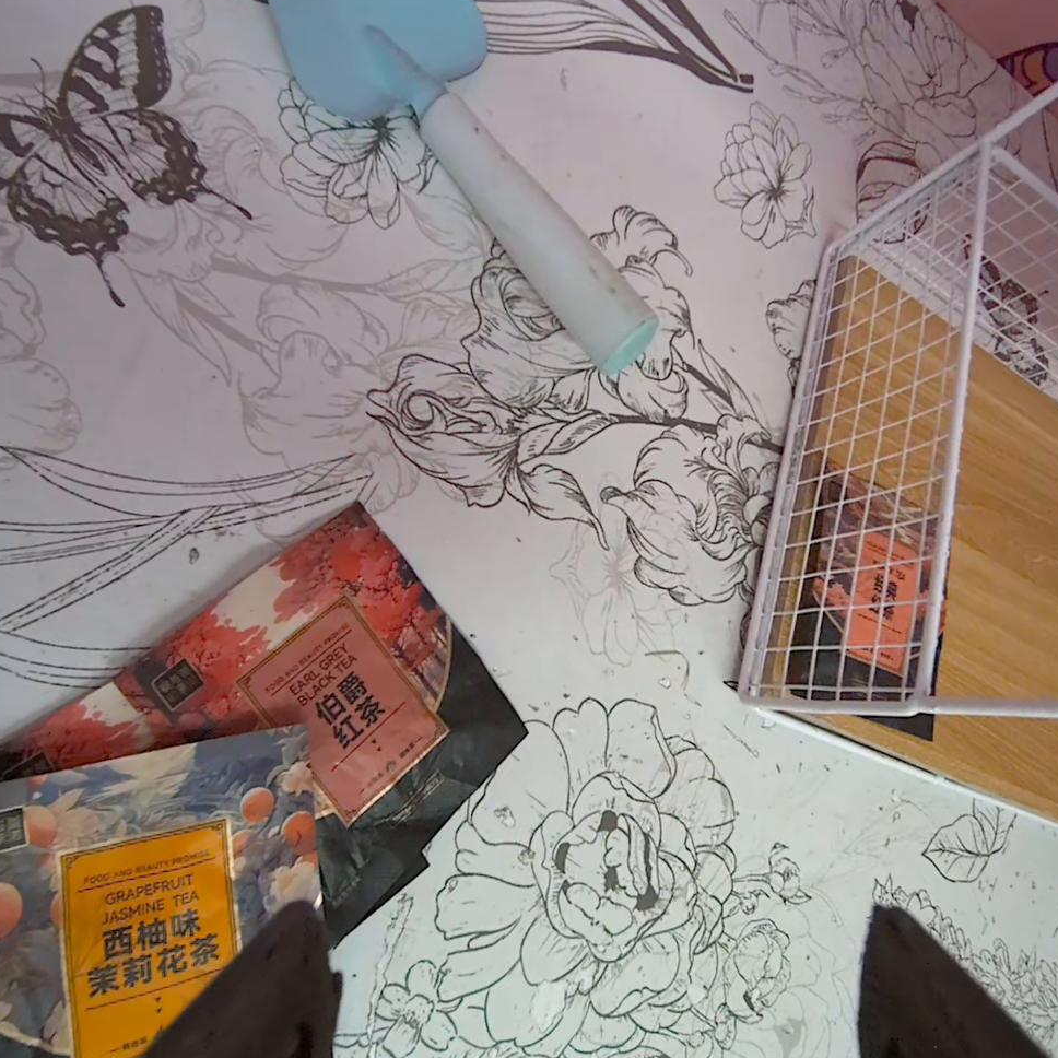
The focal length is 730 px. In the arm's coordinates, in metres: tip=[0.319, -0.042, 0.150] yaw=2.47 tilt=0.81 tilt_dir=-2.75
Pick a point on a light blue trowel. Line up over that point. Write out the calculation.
Light blue trowel: pixel (376, 16)
Where the gripper would land: (387, 813)
Gap right in the picture: about -0.018 m
Gap up in the picture: about 0.245 m
Picture right, in the arm's axes = (cos(yaw), sin(yaw)) = (cos(2.47), sin(2.47)) = (-0.783, 0.622)
Picture up, in the arm's axes = (-sin(yaw), cos(yaw)) = (-0.622, -0.783)
Move = gap right * picture right + gap up * picture up = -0.018 * (-0.783, 0.622) + 0.245 * (-0.622, -0.783) = (-0.138, -0.203) m
New position = tip + move = (0.319, -0.042) + (-0.138, -0.203) = (0.181, -0.245) m
Distance to move = sqrt((-0.138)^2 + (-0.203)^2) = 0.245 m
Lined up already (within 0.02 m)? 0.245 >= 0.02, so no
